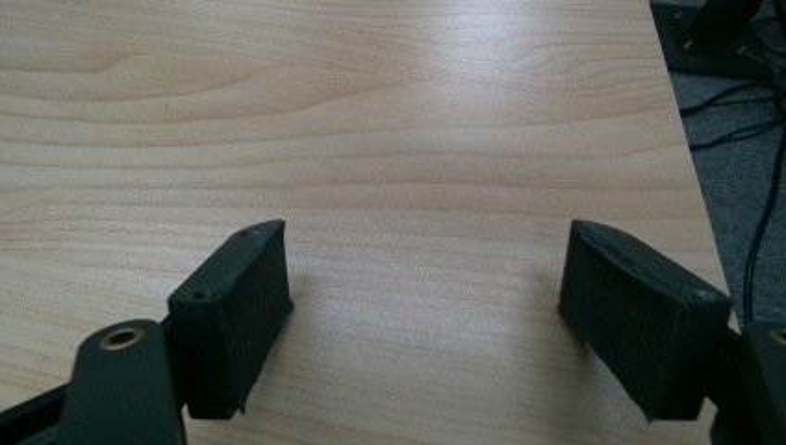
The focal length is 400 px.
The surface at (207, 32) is zero centimetres above the table.
